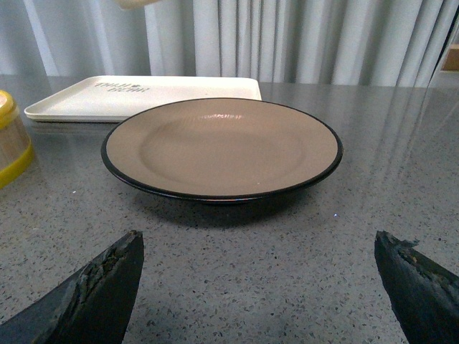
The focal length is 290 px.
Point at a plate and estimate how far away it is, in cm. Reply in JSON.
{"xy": [211, 150], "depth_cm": 32.0}
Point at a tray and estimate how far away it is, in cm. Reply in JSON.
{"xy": [107, 98], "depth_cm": 55.2}
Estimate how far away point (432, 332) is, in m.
0.07
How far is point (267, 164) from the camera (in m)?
0.29
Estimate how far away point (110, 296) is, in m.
0.08
